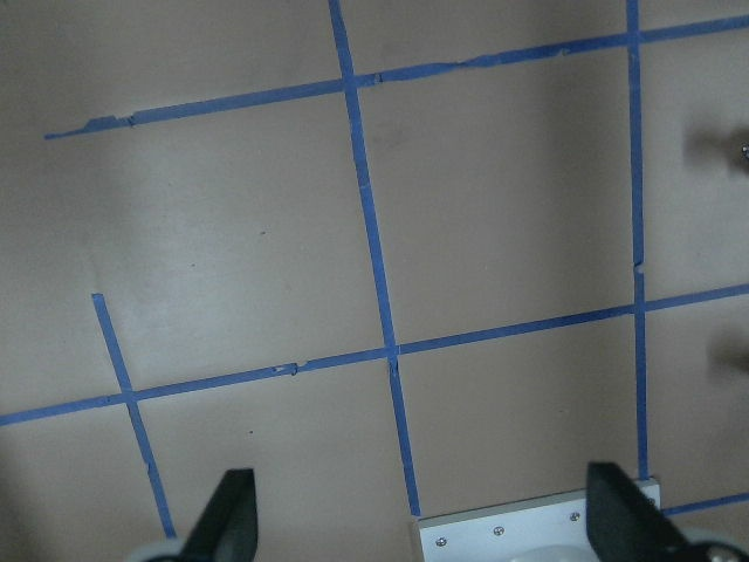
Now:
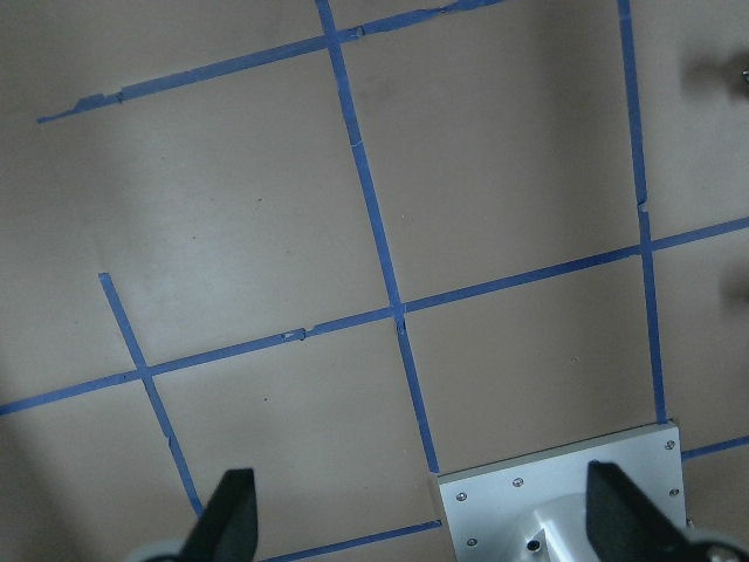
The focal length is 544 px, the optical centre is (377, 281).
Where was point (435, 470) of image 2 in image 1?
[417, 513]
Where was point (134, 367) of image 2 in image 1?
[119, 390]
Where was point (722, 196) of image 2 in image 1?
[716, 263]
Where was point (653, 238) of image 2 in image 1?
[647, 299]
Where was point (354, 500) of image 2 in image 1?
[331, 539]
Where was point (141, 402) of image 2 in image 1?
[123, 426]
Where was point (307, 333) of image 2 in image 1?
[299, 368]
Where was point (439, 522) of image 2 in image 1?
out of view
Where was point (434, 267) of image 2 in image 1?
[432, 312]
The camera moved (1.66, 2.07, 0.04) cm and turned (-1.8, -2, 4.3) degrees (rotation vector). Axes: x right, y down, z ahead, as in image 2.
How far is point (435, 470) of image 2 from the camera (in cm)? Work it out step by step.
In image 1: (417, 513)
Lens distortion: small
Corrected for the turn = (417, 513) rotated by (1.8, 2, -4.3) degrees = (452, 490)
Parallax in y = 490 - 470 = 20 px
Pixels from centre = 490 - 281 = 209 px
Depth = (focal length · move down - pixels from centre · move ahead) / parallax = (544 · 2.07 - 209 · 0.04) / 20 = (1126.08 - 8.36) / 20 = 1117.72 / 20 = 55.9 cm
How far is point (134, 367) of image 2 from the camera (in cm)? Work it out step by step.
In image 1: (119, 390)
Lens distortion: small
Corrected for the turn = (119, 390) rotated by (1.8, 2, -4.3) degrees = (151, 389)
Parallax in y = 389 - 367 = 22 px
Pixels from centre = 389 - 281 = 108 px
Depth = (focal length · move down - pixels from centre · move ahead) / parallax = (544 · 2.07 - 108 · 0.04) / 22 = (1126.08 - 4.32) / 22 = 1121.76 / 22 = 51.0 cm
